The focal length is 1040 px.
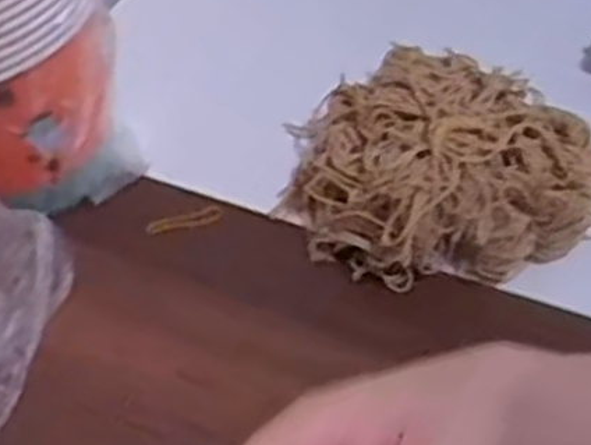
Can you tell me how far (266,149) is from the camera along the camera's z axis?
3.906ft

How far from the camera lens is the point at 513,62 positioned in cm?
103.2

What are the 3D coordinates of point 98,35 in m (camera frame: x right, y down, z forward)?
(-0.140, -0.133, 0.746)

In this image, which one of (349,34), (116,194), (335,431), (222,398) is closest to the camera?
(335,431)

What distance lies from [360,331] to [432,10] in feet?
1.438

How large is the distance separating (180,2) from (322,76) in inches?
6.54

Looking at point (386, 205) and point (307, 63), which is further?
point (307, 63)

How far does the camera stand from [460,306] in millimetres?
665

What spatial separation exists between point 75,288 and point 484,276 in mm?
272

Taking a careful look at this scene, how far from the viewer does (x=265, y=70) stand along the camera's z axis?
1113mm

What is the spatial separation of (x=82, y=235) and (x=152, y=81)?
0.421 m

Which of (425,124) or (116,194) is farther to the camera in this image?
(116,194)

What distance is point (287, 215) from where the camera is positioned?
2.497 feet

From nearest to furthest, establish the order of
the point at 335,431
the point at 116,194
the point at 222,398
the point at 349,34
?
1. the point at 335,431
2. the point at 222,398
3. the point at 116,194
4. the point at 349,34

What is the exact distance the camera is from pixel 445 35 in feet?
3.364

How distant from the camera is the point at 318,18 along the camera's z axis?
1.048 meters

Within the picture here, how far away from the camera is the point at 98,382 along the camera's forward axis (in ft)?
2.174

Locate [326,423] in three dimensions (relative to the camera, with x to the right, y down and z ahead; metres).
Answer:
(0.009, 0.056, 0.294)

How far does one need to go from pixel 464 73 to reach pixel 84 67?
0.886ft

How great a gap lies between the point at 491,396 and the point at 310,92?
31.90 inches

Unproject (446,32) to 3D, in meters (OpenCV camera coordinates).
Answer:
(0.150, -0.188, 1.023)

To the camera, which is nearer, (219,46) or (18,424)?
(18,424)

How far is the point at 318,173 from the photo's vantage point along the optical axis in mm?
715
